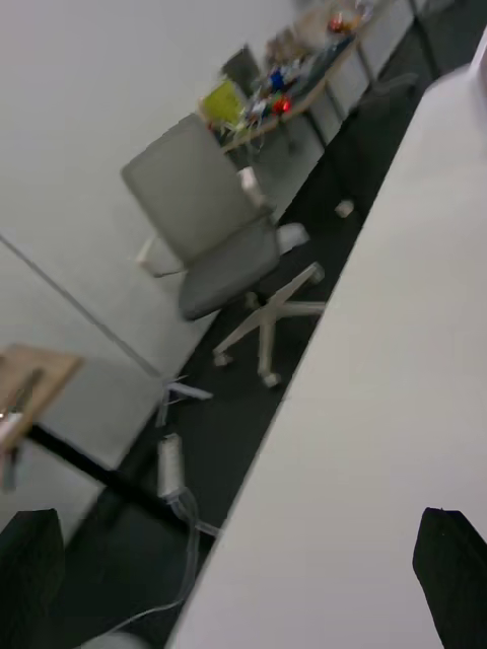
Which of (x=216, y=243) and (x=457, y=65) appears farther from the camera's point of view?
(x=457, y=65)

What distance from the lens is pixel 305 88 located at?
1863 millimetres

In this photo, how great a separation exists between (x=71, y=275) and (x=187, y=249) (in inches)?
23.82

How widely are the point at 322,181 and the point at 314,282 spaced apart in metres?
1.158

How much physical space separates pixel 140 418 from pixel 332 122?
106.18 inches

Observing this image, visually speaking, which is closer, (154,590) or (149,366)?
(154,590)

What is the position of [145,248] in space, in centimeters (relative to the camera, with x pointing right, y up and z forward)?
(-44.8, 35.6, 186.4)

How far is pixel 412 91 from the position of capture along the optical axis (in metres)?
2.938

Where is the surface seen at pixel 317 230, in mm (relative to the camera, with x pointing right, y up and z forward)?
(443, 552, 2330)

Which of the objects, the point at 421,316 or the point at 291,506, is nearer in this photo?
the point at 291,506

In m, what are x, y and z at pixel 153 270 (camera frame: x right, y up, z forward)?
(-0.411, 0.257, 1.870)

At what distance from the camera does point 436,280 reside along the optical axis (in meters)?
0.493

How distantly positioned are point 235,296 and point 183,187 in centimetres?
51.5

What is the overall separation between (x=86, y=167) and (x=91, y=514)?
1.646 m

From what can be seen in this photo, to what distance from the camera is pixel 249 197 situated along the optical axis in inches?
61.91

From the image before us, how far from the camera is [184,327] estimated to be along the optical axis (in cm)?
225.3

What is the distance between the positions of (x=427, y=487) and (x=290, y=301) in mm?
1662

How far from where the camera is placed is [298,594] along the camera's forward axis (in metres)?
0.339

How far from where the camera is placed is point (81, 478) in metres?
1.880

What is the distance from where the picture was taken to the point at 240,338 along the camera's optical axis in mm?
1875

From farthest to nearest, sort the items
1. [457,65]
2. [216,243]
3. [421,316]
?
[457,65]
[216,243]
[421,316]

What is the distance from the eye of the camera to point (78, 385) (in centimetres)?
187.4

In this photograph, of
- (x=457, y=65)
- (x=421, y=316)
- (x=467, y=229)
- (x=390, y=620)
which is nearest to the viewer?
(x=390, y=620)
